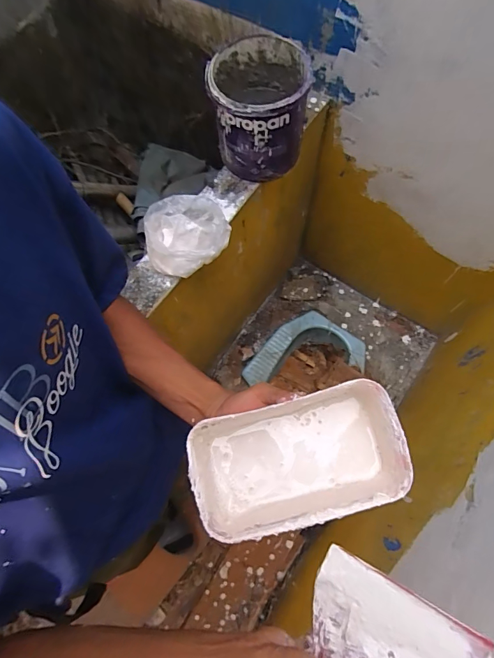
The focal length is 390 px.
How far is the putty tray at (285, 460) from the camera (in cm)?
36.5
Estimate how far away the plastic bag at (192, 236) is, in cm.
73.8
